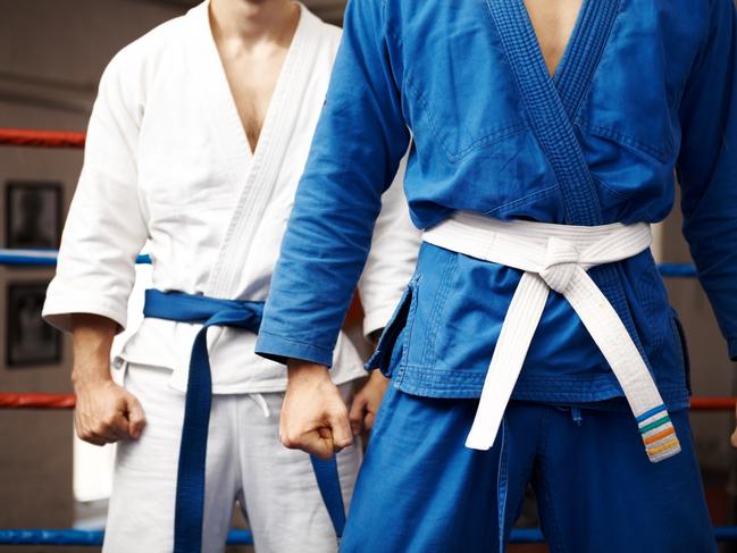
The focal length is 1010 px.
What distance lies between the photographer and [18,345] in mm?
6531

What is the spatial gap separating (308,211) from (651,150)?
35 centimetres

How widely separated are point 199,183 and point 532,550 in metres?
4.62

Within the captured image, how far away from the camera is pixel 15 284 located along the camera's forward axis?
6.46 metres

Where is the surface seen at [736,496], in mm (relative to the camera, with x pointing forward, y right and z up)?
(5723, 2087, -1249)

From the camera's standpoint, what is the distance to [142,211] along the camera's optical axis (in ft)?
4.80

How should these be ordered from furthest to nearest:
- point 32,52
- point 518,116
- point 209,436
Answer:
point 32,52 > point 209,436 > point 518,116

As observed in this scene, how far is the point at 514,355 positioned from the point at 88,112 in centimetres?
594

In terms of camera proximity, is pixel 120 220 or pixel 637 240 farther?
pixel 120 220

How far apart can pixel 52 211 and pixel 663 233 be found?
3919 millimetres

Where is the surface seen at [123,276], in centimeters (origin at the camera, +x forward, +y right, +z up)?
(144, -35, 0)

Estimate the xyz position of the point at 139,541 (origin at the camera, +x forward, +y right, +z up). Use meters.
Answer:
(1.36, -0.31, -0.36)

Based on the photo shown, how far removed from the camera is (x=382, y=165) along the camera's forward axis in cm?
109

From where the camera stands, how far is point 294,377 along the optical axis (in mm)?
1057

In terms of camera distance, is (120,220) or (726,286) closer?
(726,286)

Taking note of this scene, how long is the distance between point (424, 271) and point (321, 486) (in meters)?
0.44

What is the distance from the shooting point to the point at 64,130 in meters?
6.39

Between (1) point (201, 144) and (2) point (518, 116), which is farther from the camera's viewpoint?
(1) point (201, 144)

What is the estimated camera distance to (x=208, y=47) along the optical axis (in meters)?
1.44

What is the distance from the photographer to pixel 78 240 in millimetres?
1423

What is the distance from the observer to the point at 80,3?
6.14 m

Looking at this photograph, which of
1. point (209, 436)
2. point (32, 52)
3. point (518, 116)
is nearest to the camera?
point (518, 116)

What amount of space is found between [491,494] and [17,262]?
3.41ft
